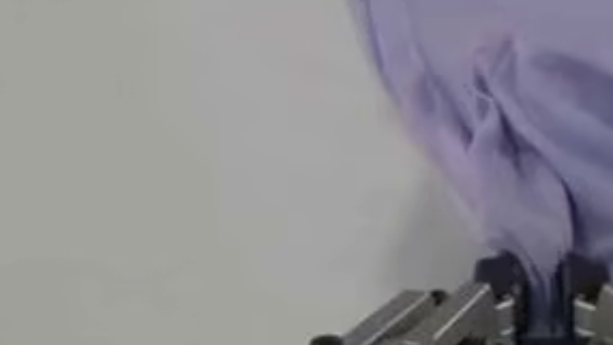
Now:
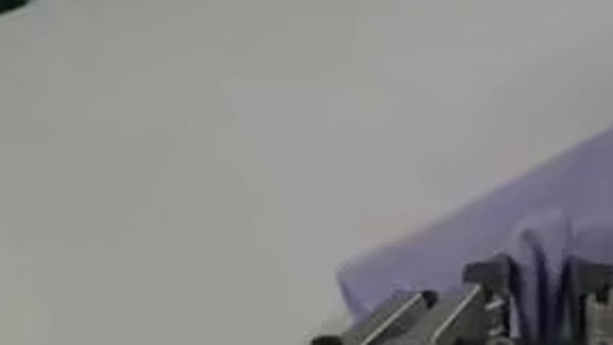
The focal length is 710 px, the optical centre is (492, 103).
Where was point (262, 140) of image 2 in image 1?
[328, 106]
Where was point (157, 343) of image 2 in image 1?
[106, 307]
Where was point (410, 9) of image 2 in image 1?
[539, 34]
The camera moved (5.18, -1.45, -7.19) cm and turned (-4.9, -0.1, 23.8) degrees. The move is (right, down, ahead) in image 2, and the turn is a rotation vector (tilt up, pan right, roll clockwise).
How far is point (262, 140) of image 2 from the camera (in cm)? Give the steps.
In image 1: (328, 106)
Lens distortion: small
Without the rotation = (328, 106) rotated by (4.9, 0.1, -23.8) degrees = (332, 113)
Parallax in x = 332 - 262 = 70 px
Pixels from centre = 332 - 492 = -160 px
Depth = (focal length · move right - pixels from centre · move ahead) / parallax = (710 · 5.18 - (-160) · (-7.19)) / 70 = (3677.8 - 1150.4) / 70 = 2527.4 / 70 = 36.1 cm
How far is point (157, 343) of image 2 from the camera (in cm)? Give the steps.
In image 1: (106, 307)
Lens distortion: small
Without the rotation = (106, 307) rotated by (4.9, 0.1, -23.8) degrees = (218, 377)
Parallax in x = 218 - 157 = 61 px
Pixels from centre = 218 - 492 = -274 px
Depth = (focal length · move right - pixels from centre · move ahead) / parallax = (710 · 5.18 - (-274) · (-7.19)) / 61 = (3677.8 - 1970.06) / 61 = 1707.74 / 61 = 28.0 cm
